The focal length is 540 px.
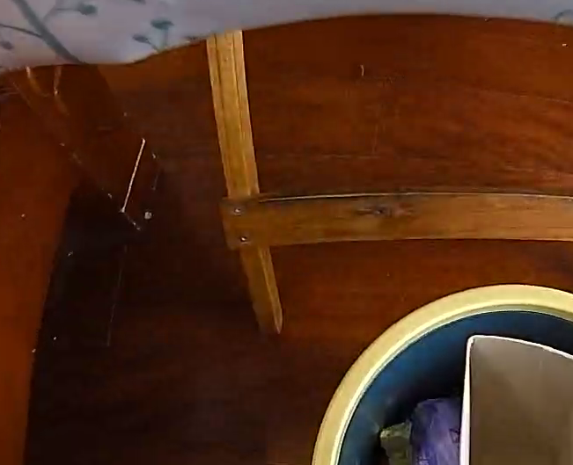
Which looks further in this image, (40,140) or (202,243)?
(202,243)

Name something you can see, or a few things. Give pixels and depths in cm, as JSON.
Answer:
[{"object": "empty cardboard snack box", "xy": [538, 458], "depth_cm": 13.4}, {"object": "trash bin", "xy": [340, 432], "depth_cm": 28.0}]

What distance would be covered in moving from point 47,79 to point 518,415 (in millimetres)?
456

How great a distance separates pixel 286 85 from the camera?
2.365 ft

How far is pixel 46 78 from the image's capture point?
43.3 cm

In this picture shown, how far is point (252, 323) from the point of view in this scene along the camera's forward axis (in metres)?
0.584

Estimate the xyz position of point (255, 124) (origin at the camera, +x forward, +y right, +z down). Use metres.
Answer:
(0.698, -0.045, -0.141)

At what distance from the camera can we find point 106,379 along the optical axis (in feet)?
1.901

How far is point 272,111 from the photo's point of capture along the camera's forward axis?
2.307 feet

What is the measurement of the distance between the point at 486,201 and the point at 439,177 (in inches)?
8.03

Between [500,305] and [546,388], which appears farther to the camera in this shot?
[500,305]

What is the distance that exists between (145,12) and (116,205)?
503 millimetres

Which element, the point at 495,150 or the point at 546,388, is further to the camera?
the point at 495,150

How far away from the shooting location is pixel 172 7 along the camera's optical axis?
0.360 ft

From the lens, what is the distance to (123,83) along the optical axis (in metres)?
0.778

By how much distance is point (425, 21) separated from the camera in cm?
75.1

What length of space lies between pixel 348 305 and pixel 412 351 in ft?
0.870

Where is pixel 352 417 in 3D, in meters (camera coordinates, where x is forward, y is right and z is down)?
(0.290, 0.036, 0.103)
